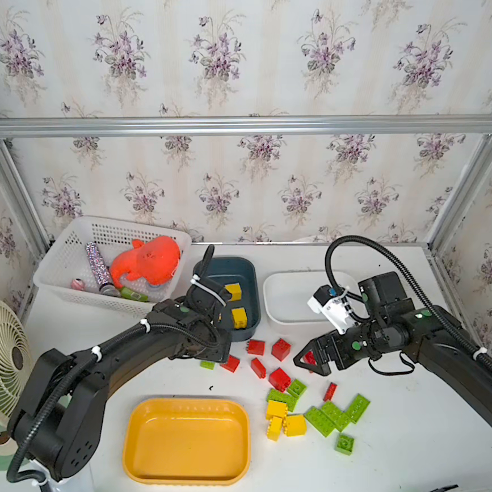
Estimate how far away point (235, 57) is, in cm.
92.3
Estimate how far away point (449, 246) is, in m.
1.243
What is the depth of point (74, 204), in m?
1.187
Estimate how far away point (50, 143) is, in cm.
108.1
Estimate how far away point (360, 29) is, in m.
0.879
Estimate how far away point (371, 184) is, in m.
1.167
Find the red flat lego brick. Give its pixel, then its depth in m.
(256, 365), 0.958 m
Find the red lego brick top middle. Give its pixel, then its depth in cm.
(281, 348), 97.6 cm
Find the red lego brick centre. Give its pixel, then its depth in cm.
(279, 379), 93.7 cm
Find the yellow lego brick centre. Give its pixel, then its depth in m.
(274, 408), 0.904 m
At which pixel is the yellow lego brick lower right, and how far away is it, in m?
(293, 425), 0.870 m
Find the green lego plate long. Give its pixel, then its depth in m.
(315, 416), 0.896 m
